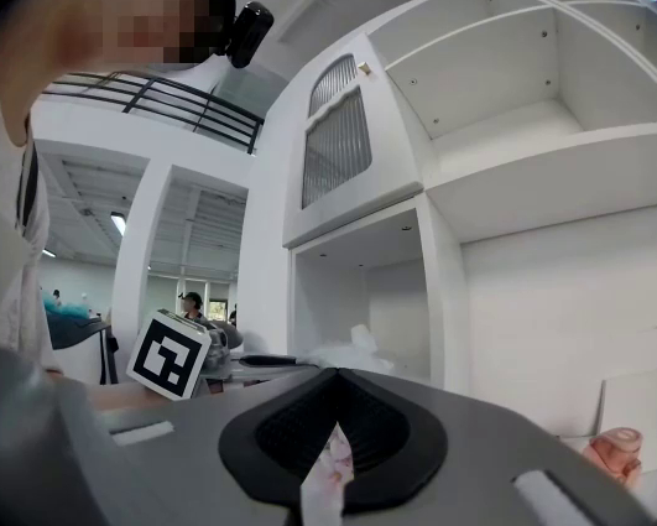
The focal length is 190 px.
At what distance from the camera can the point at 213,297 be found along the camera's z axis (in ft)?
15.046

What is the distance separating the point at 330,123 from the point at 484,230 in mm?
387

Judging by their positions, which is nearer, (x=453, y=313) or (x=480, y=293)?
(x=453, y=313)

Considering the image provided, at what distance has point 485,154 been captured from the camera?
1.080 feet

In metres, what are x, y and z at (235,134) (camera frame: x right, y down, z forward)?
(-1.153, -1.588, 1.959)

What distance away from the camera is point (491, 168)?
14.7 cm

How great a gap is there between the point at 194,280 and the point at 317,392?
550.8cm

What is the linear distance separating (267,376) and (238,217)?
8.613 feet

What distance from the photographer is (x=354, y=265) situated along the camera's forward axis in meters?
0.479

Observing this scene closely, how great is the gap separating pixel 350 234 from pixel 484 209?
0.209 meters

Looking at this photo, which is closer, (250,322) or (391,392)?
(391,392)

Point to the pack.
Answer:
(350, 347)

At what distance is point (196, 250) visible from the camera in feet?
10.495

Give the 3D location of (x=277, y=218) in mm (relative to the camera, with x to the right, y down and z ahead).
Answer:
(-297, -261, 1071)

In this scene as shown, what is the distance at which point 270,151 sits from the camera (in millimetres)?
1476

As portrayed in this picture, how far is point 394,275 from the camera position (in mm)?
474

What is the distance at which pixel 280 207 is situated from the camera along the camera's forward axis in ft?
3.525

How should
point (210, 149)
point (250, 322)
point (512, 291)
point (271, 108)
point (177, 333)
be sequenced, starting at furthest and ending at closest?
point (271, 108)
point (210, 149)
point (250, 322)
point (512, 291)
point (177, 333)
